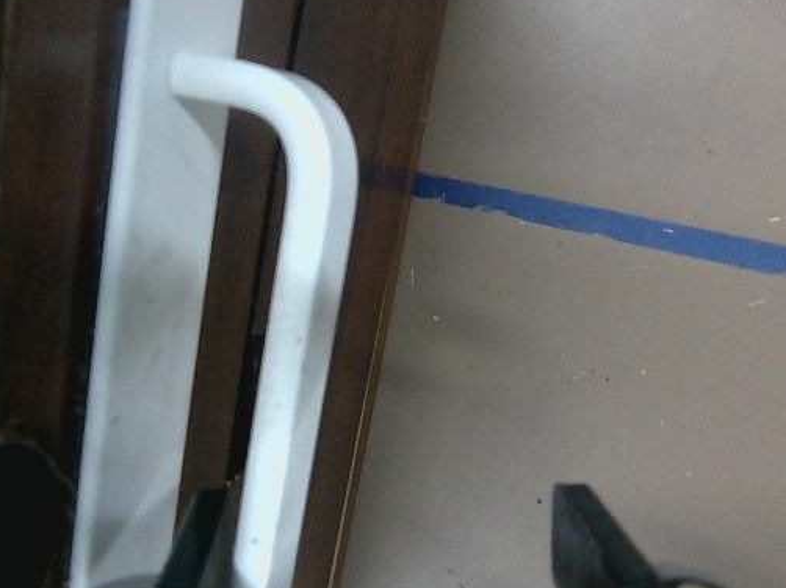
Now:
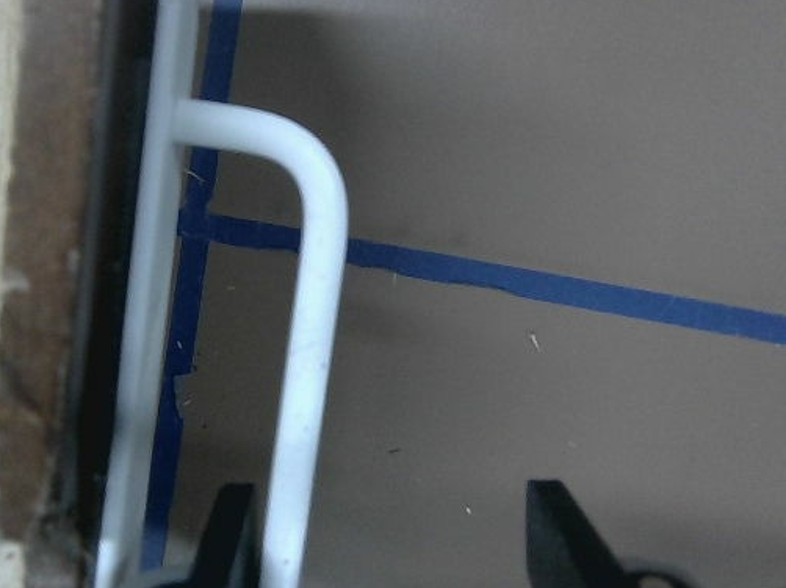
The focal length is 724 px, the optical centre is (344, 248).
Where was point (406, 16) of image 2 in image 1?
out of view
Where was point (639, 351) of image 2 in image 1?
out of view
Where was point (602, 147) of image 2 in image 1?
out of view
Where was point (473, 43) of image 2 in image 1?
out of view
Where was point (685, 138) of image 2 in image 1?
out of view
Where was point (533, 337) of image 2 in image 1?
out of view
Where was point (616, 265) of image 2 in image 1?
out of view
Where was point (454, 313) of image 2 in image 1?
out of view
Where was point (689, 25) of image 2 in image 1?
out of view
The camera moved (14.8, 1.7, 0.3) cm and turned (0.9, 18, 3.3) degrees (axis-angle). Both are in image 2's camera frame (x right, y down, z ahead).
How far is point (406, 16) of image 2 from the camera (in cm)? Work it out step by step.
Same point in image 1: out of view, so can't triangulate
Estimated depth ≈ 24.3 cm
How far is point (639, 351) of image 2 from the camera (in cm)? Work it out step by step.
Same point in image 1: out of view, so can't triangulate
Estimated depth ≈ 24.7 cm
